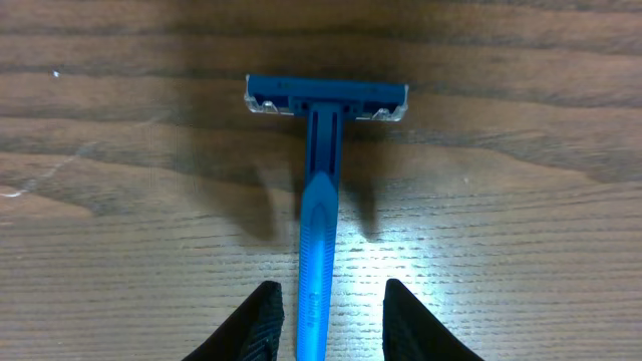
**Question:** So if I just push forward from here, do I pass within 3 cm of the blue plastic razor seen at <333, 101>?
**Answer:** no

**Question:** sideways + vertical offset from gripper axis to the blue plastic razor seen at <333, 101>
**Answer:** right by 0.3 cm, up by 5.4 cm

